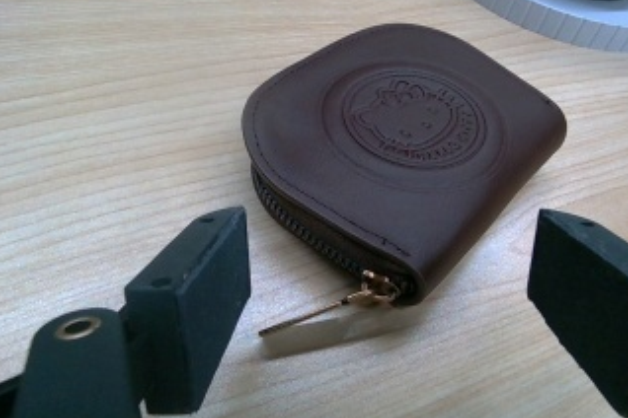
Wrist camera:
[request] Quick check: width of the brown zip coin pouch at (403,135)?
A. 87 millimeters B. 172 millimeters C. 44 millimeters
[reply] A
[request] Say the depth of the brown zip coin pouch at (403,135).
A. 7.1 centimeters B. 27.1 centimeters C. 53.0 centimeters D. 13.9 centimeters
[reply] D
